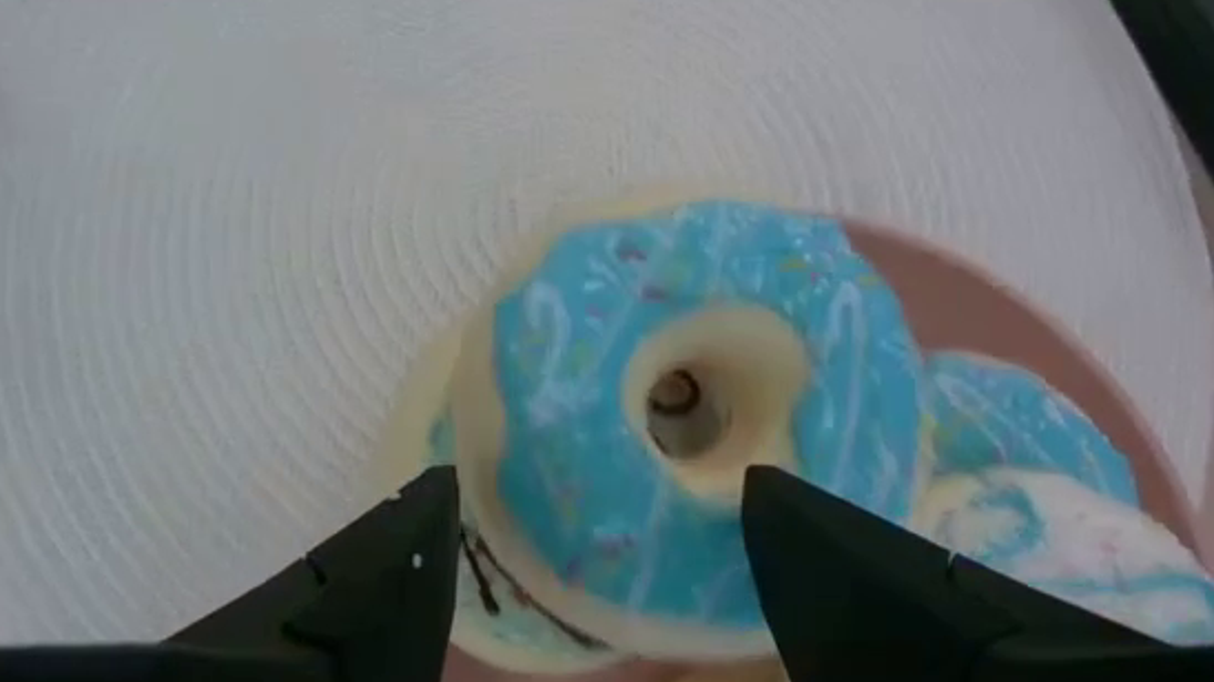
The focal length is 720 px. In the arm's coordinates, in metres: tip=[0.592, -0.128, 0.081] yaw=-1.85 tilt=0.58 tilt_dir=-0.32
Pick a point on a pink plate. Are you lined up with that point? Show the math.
Pink plate: pixel (1031, 319)
Spot straight below the gripper: (602, 493)
Offset right in the picture ≈ 0.126 m
Offset up in the picture ≈ 0.050 m
Picture right, in the arm's axes = (cos(yaw), sin(yaw)) = (cos(-1.85), sin(-1.85)) = (-0.276, -0.961)
Picture up, in the arm's axes = (-sin(yaw), cos(yaw)) = (0.961, -0.276)
Move = offset right * picture right + offset up * picture up = 0.126 * (-0.276, -0.961) + 0.050 * (0.961, -0.276) = (0.013, -0.135) m
New position = tip + move = (0.592, -0.128) + (0.013, -0.135) = (0.605, -0.263) m
Length of the move = sqrt(0.013^2 + (-0.135)^2) = 0.136 m
Lined up (within 0.02 m)? 0.136 >= 0.02, so no
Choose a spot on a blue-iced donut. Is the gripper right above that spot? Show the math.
Blue-iced donut: pixel (712, 410)
Spot straight below the gripper: (602, 493)
Offset right in the picture ≈ 0.022 m
Offset up in the picture ≈ 0.016 m
Picture right, in the arm's axes = (cos(yaw), sin(yaw)) = (cos(-1.85), sin(-1.85)) = (-0.276, -0.961)
Picture up, in the arm's axes = (-sin(yaw), cos(yaw)) = (0.961, -0.276)
Move = offset right * picture right + offset up * picture up = 0.022 * (-0.276, -0.961) + 0.016 * (0.961, -0.276) = (0.009, -0.026) m
New position = tip + move = (0.592, -0.128) + (0.009, -0.026) = (0.601, -0.154) m
Length of the move = sqrt(0.009^2 + (-0.026)^2) = 0.028 m
Lined up (within 0.02 m)? 0.028 >= 0.02, so no
